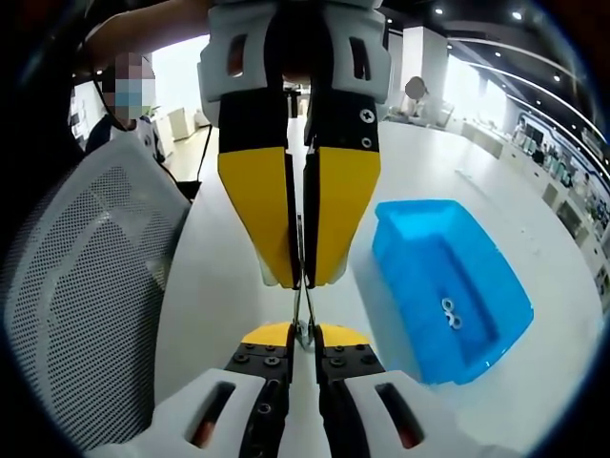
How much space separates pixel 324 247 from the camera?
2.56 inches

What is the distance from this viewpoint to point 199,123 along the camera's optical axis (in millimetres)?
3427

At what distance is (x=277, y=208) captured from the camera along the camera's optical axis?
0.059m

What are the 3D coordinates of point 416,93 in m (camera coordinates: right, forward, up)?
(1.208, 1.591, 1.552)

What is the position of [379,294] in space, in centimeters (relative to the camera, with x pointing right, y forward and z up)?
(6.5, 16.9, -5.6)

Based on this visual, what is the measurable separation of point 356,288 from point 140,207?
268 millimetres

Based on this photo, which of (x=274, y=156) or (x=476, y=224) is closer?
(x=274, y=156)

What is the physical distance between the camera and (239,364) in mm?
63

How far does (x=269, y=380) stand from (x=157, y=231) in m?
0.242

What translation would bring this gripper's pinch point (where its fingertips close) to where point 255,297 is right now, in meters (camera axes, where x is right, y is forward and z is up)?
(-0.050, 0.042, 0.005)

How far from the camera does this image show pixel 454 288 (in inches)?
6.47

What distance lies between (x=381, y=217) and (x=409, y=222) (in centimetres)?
4.9

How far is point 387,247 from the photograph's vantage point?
0.559 feet

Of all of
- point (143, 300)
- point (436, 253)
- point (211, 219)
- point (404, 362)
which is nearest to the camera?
point (404, 362)

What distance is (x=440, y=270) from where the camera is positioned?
182 mm

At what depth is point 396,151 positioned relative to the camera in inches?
17.26

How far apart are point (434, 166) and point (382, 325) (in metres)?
0.411

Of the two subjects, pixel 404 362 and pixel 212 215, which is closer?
pixel 404 362

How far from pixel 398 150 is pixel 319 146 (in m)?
0.482

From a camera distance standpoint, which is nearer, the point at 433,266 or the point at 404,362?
the point at 404,362

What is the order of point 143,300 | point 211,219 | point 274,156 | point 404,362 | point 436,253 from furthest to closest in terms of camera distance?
point 211,219, point 436,253, point 143,300, point 404,362, point 274,156

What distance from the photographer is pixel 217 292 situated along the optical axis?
16.9 cm

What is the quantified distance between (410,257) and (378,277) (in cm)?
5.3

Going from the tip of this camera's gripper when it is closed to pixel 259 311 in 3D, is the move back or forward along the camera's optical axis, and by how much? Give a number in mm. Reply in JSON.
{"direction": "forward", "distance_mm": 32}

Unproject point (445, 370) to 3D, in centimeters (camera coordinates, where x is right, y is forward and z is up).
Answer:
(8.8, 8.4, -8.8)

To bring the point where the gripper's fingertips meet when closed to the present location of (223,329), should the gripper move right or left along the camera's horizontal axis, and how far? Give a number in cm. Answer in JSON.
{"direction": "left", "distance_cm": 7.4}

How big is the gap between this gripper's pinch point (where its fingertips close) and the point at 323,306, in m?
0.037
